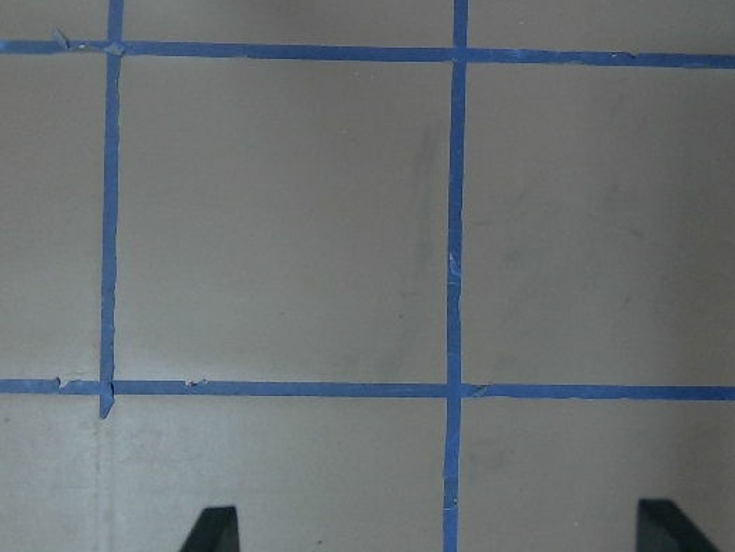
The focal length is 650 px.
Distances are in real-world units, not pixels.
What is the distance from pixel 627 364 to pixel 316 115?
0.286 m

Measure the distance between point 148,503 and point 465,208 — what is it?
0.309m

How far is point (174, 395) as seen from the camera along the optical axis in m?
0.467

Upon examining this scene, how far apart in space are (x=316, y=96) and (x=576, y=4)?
197mm

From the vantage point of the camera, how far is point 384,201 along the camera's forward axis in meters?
0.463

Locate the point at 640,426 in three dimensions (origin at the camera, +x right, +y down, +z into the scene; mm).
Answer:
(197, 109, 463)

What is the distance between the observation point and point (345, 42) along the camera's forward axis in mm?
462

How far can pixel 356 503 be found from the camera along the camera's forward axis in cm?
46.6

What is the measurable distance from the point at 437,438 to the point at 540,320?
0.369 ft

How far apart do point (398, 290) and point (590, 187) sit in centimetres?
15.7

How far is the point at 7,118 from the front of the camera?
18.31 inches

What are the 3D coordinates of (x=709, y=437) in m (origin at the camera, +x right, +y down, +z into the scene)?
(0.248, 0.118, 0.463)

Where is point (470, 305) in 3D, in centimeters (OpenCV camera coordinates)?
(7.4, 2.1, 46.4)

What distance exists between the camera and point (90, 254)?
0.466 meters

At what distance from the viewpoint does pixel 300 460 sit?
466mm

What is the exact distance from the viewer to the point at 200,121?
46.4 cm

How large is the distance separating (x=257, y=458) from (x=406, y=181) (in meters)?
0.225

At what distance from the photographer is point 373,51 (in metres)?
0.462
